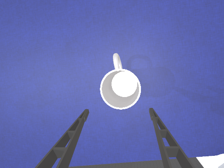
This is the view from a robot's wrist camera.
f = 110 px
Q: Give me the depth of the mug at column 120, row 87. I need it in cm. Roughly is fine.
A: 31 centimeters
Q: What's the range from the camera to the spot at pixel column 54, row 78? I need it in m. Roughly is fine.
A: 0.35 meters
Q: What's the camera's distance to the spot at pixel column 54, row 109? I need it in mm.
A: 356 millimeters
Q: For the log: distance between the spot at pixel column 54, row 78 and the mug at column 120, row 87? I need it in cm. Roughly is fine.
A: 19 centimeters
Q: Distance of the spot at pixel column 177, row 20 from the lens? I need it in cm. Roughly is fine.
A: 27 centimeters
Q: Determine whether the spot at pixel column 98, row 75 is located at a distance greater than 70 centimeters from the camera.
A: no
